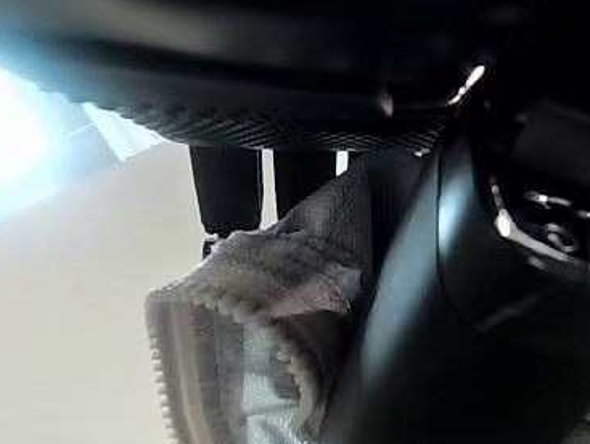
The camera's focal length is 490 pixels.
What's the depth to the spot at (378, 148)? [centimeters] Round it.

The estimated depth of the spot at (378, 148) from the camera is 8 cm.

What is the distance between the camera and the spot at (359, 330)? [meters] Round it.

Relative to the camera, the spot at (359, 330) sits at a depth of 0.08 m.

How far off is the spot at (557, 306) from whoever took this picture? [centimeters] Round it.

From the viewpoint of this photo, the spot at (557, 306) is 5 cm away.

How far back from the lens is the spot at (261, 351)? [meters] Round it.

The spot at (261, 351) is at a depth of 0.09 m.

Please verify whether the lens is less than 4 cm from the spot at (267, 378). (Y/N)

N.

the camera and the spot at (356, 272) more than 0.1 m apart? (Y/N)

N.

